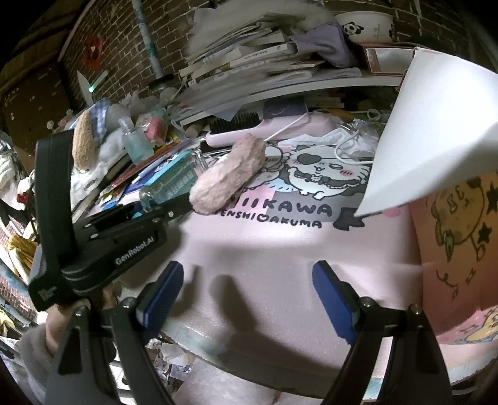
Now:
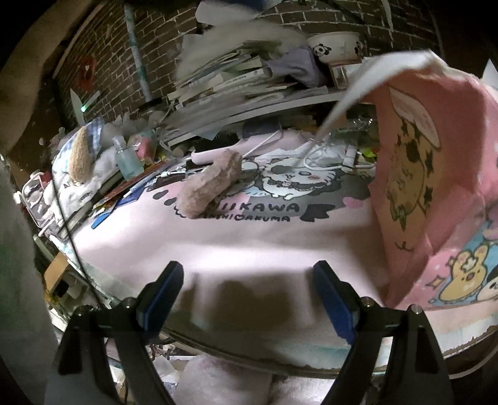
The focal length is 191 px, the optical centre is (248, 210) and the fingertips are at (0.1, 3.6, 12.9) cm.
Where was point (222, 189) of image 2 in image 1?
[243, 182]
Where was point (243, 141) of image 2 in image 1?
[265, 123]
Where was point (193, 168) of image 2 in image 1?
[208, 152]
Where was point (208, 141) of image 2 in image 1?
[226, 122]
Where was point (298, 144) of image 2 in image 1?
[327, 130]
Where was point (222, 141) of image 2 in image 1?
[241, 122]
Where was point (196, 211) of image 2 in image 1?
[212, 208]
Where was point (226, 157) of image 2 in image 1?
[248, 144]
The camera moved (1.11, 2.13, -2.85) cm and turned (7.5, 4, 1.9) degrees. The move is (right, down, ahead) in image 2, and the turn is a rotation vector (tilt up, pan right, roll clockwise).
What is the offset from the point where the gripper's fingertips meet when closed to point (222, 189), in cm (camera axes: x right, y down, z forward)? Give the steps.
Same point in image 1: (243, 182)
Lens distortion: small
With the camera's turn undone = (243, 182) rotated by (-7.5, -4, -1.9) degrees = (229, 208)
Disparity in y = 208 - 189 = 19 px
Pixels from centre = 208 - 210 = -2 px
Depth = (focal length * move down - pixels from centre * move ahead) / disparity = (191 * 2.13 - (-2) * (-2.85)) / 19 = (406.83 - 5.7) / 19 = 401.13 / 19 = 21.1 cm
Right of the camera = (x - centre x) * depth / focal length = (222 - 248) * 21.1 / 191 = -2.9 cm
Down from the camera = (y - centre y) * depth / focal length = (189 - 210) * 21.1 / 191 = -2.3 cm
Offset = (right, down, depth) - fingertips = (-2.9, -2.3, 21.1) - (0.1, 3.6, 12.9) = (-3.0, -5.9, 8.2) cm
Would the fingertips close on that exact spot? no
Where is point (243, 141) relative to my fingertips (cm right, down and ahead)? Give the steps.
Same point in image 1: (265, 123)
Lens distortion: too large to triangulate
Depth: about 29.9 cm
Right of the camera: about -0.9 cm
Down from the camera: about -11.3 cm
Offset = (right, down, depth) - fingertips = (-0.9, -11.3, 29.9) - (0.1, 3.6, 12.9) = (-1.0, -14.9, 17.0) cm
Would the fingertips close on that exact spot? no
